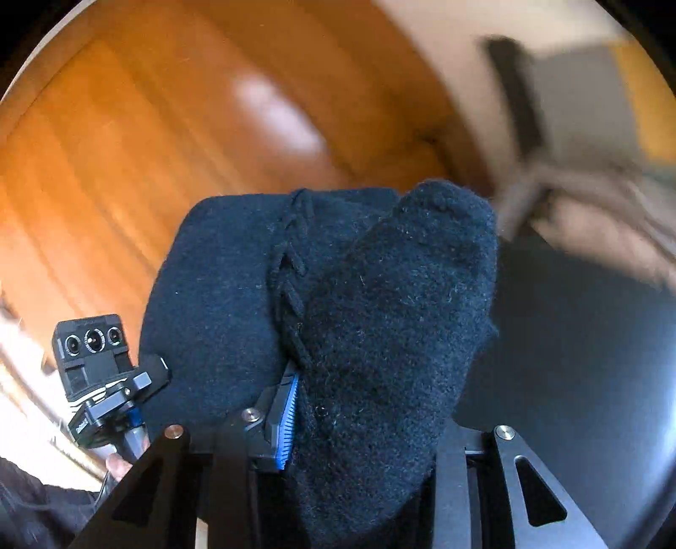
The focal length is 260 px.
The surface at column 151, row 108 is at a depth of 58 cm.
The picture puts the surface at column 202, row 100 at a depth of 65 cm.
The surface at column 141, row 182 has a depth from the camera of 67 cm.
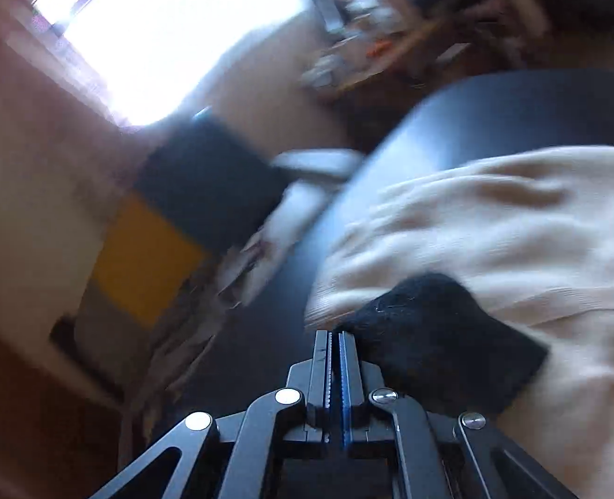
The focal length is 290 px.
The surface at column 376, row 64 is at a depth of 90 cm.
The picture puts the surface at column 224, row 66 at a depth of 106 cm.
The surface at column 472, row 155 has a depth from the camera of 28 cm.
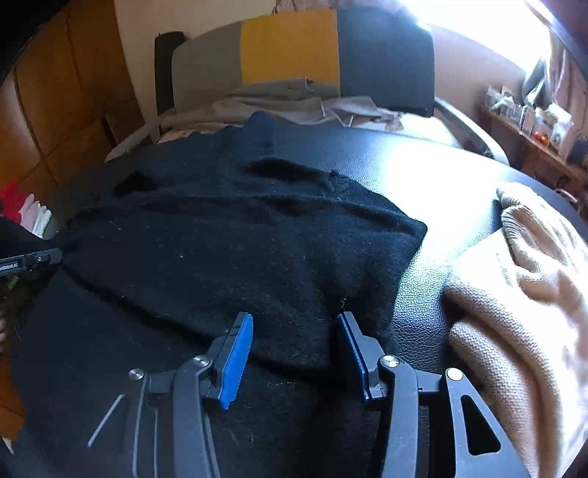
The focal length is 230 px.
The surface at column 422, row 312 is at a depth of 13 cm.
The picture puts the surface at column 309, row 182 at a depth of 22 cm.
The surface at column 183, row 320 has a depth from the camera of 14 cm.
